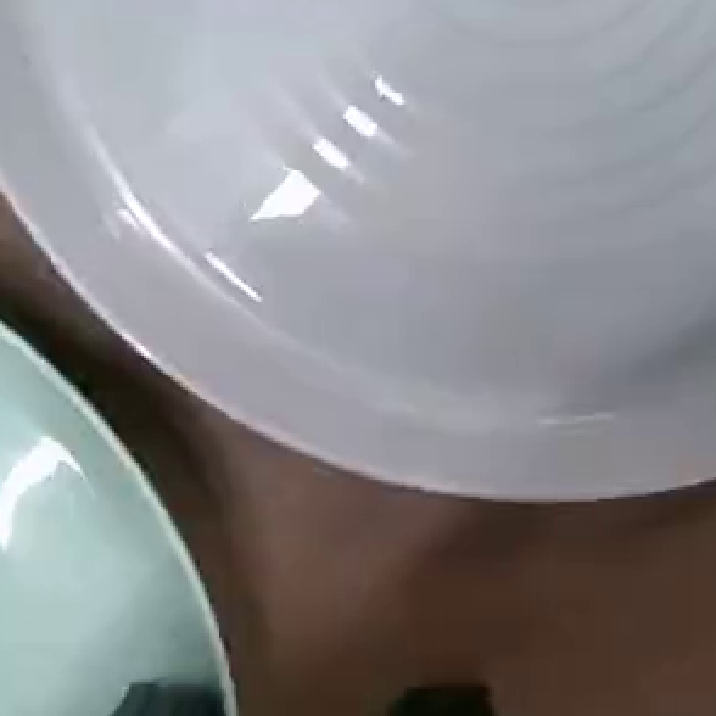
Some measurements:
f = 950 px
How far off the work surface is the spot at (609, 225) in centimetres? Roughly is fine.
Its height is 0 cm.
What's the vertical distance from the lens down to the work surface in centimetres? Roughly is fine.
It's 16 cm up.
